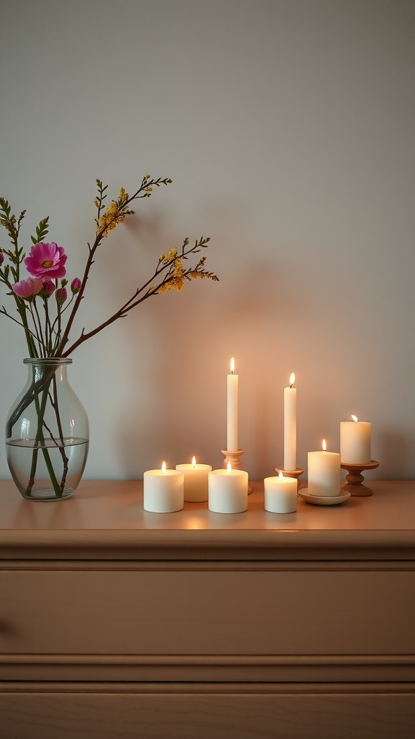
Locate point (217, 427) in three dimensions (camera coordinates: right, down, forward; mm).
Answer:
(23, 126, 1207)

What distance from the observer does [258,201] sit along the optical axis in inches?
47.1

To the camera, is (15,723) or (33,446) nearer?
(15,723)

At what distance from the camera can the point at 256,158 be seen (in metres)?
1.19

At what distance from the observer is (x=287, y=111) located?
119cm

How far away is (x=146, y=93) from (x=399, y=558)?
1035 mm

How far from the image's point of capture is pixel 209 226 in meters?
1.20

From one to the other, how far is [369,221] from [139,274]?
509mm

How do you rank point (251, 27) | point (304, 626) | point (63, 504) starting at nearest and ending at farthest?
1. point (304, 626)
2. point (63, 504)
3. point (251, 27)

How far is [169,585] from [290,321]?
0.62m

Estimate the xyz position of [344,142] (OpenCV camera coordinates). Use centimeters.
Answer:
(29, -49, 119)

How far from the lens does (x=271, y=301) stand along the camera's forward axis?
47.3 inches

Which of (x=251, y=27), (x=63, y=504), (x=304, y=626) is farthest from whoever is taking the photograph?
(x=251, y=27)

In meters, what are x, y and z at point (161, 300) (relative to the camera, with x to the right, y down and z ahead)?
(-0.10, -0.15, 1.20)

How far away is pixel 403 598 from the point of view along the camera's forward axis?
2.64ft

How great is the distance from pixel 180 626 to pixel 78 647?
0.15 metres

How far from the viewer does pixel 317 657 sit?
0.80m

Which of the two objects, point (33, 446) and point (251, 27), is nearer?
point (33, 446)

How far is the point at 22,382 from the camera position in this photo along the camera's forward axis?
1.21 metres

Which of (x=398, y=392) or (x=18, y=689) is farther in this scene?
(x=398, y=392)

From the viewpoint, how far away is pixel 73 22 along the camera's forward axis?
1.20m

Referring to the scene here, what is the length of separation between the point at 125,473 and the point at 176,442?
0.44 feet

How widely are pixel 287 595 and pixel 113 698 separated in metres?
0.30
